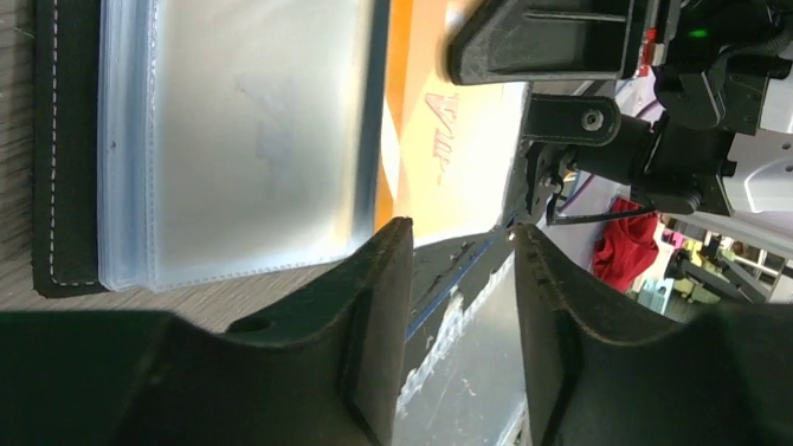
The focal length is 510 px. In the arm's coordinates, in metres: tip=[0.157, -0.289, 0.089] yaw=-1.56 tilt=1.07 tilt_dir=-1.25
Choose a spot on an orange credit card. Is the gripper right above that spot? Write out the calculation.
Orange credit card: pixel (450, 125)
Where the gripper would land: (360, 188)
Offset right in the picture ≈ 0.036 m
Offset up in the picture ≈ 0.009 m
Picture right, in the arm's axes = (cos(yaw), sin(yaw)) = (cos(-1.56), sin(-1.56)) = (0.011, -1.000)
Picture up, in the arm's axes = (-sin(yaw), cos(yaw)) = (1.000, 0.011)
Move = offset right * picture right + offset up * picture up = 0.036 * (0.011, -1.000) + 0.009 * (1.000, 0.011) = (0.009, -0.036) m
Target = tip + move = (0.157, -0.289) + (0.009, -0.036) = (0.166, -0.325) m
Length of the move = sqrt(0.009^2 + (-0.036)^2) = 0.037 m
Lined up (within 0.02 m)? 0.037 >= 0.02, so no
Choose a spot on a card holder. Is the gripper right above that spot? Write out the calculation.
Card holder: pixel (77, 68)
Where the gripper would land: (360, 188)
Offset right in the picture ≈ -0.049 m
Offset up in the picture ≈ 0.055 m
Picture right, in the arm's axes = (cos(yaw), sin(yaw)) = (cos(-1.56), sin(-1.56)) = (0.011, -1.000)
Picture up, in the arm's axes = (-sin(yaw), cos(yaw)) = (1.000, 0.011)
Move = offset right * picture right + offset up * picture up = -0.049 * (0.011, -1.000) + 0.055 * (1.000, 0.011) = (0.054, 0.050) m
Target = tip + move = (0.157, -0.289) + (0.054, 0.050) = (0.211, -0.239) m
Length of the move = sqrt(0.054^2 + 0.050^2) = 0.074 m
Lined up (within 0.02 m)? 0.074 >= 0.02, so no
